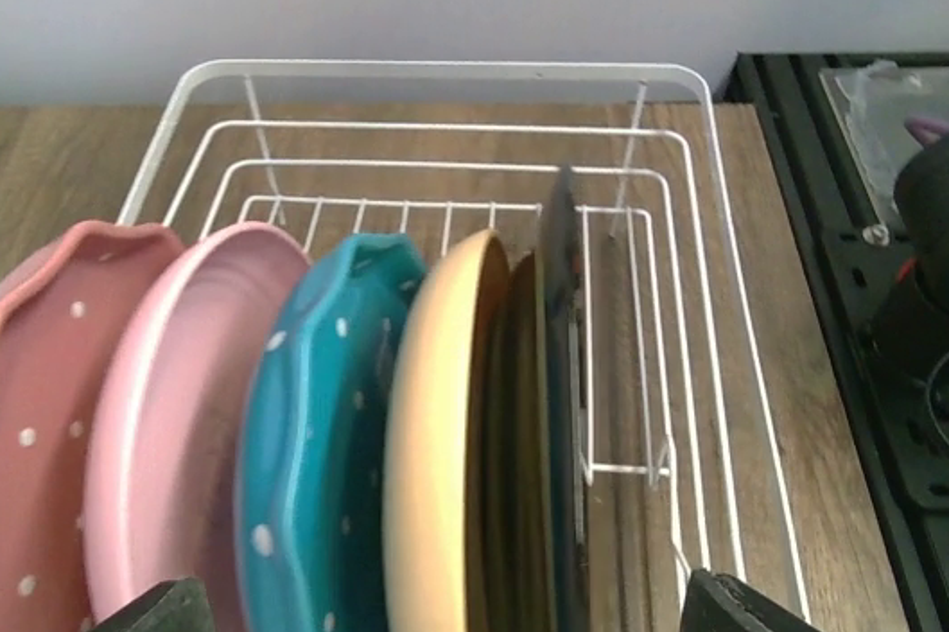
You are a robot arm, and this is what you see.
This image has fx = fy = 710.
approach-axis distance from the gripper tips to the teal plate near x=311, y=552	8.4 centimetres
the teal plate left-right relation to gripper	left
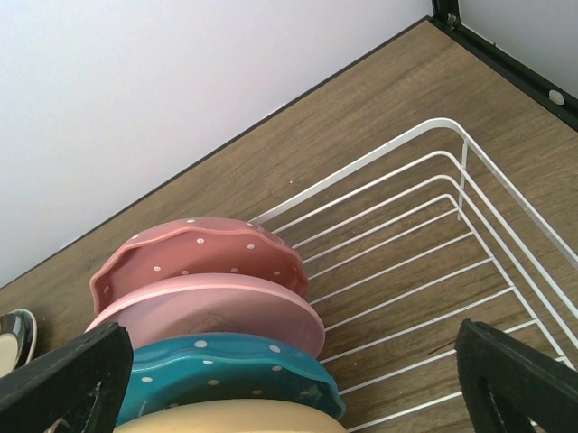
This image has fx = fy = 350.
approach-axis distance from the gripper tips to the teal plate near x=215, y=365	8.3 centimetres
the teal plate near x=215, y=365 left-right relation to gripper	left
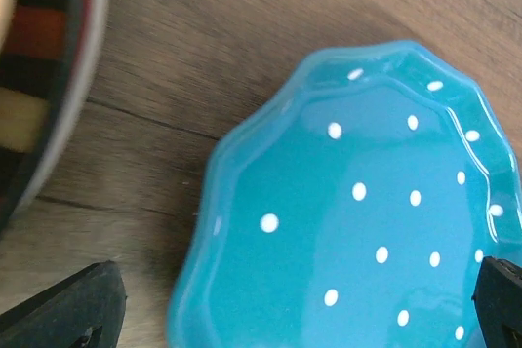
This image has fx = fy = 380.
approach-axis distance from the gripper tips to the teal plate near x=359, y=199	7.4 centimetres
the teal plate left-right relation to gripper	right
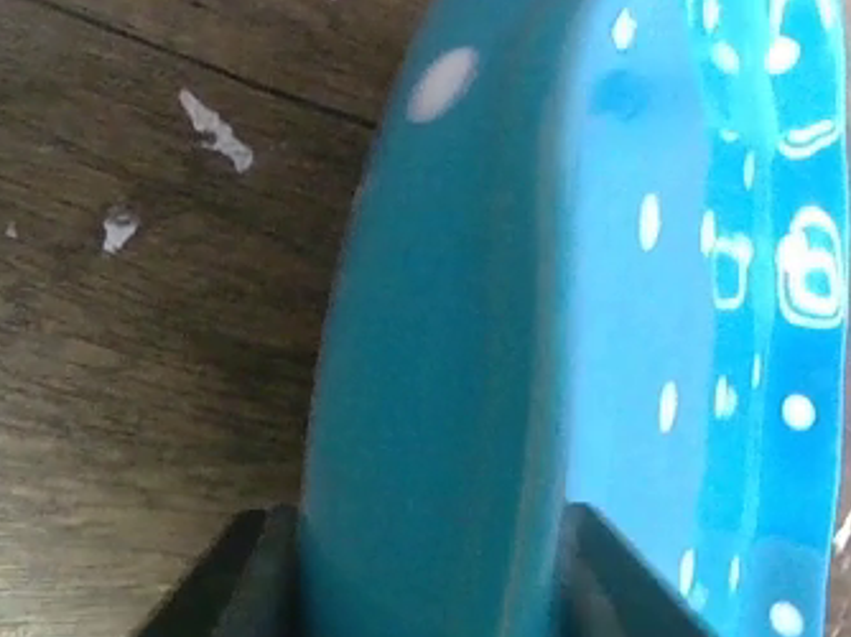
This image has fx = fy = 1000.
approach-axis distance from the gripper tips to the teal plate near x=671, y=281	7.7 centimetres
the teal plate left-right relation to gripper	right
